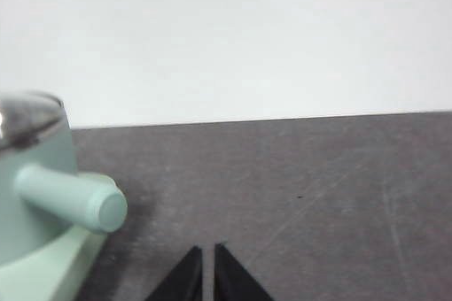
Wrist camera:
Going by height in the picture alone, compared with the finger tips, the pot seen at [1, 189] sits higher.
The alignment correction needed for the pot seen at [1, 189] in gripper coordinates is 143 millimeters to the left and 45 millimeters down.
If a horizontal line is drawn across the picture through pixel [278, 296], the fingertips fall above it.
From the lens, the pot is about 278 millimeters away.
